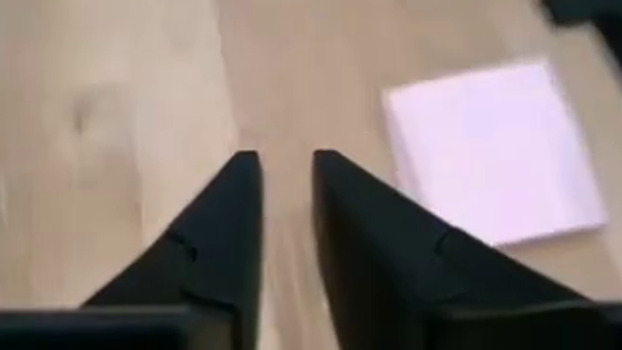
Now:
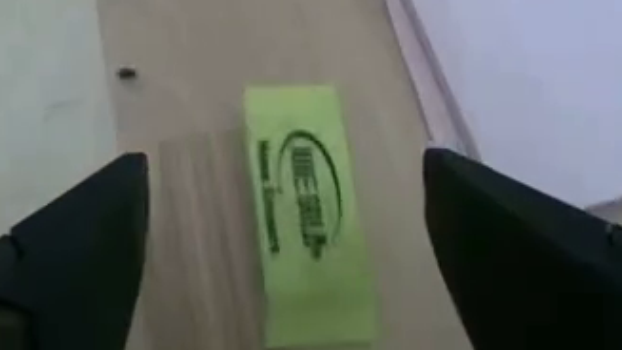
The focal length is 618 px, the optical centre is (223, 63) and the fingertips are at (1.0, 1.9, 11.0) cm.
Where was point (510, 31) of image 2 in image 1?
[456, 158]
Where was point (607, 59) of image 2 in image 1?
[507, 172]
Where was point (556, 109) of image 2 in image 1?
[475, 199]
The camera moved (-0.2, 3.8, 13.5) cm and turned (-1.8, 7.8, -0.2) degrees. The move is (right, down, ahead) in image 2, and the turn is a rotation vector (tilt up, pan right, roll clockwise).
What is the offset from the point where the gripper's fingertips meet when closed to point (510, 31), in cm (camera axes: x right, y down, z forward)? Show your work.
Same point in image 1: (456, 158)
Lens distortion: small
Without the rotation = (456, 158) rotated by (1.8, -7.8, 0.2) degrees = (363, 135)
Parallax in x = 363 - 510 = -147 px
Pixels from centre = 363 - 223 = 140 px
Depth = (focal length × move right - pixels from centre × move ahead) / parallax = (618 × (-0.2) - 140 × 13.5) / (-147) = (-123.6 - 1890) / (-147) = -2013.6 / (-147) = 13.7 cm
Right of the camera = (x - centre x) × depth / focal length = (510 - 223) × 13.7 / 618 = 6.4 cm
Down from the camera = (y - centre y) × depth / focal length = (31 - 63) × 13.7 / 618 = -0.7 cm
Offset = (right, down, depth) - fingertips = (6.4, -0.7, 13.7) - (1.0, 1.9, 11.0) = (5.4, -2.6, 2.7) cm
Between the fingers? no
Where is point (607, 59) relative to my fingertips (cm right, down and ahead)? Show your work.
Same point in image 1: (507, 172)
Lens distortion: small
Without the rotation = (507, 172) rotated by (1.8, -7.8, 0.2) degrees = (409, 148)
Parallax in x = 409 - 607 = -198 px
Pixels from centre = 409 - 223 = 186 px
Depth = (focal length × move right - pixels from centre × move ahead) / parallax = (618 × (-0.2) - 186 × 13.5) / (-198) = (-123.6 - 2511) / (-198) = -2634.6 / (-198) = 13.3 cm
Right of the camera = (x - centre x) × depth / focal length = (607 - 223) × 13.3 / 618 = 8.3 cm
Down from the camera = (y - centre y) × depth / focal length = (59 - 63) × 13.3 / 618 = -0.1 cm
Offset = (right, down, depth) - fingertips = (8.3, -0.1, 13.3) - (1.0, 1.9, 11.0) = (7.3, -2.0, 2.3) cm
Between the fingers? no
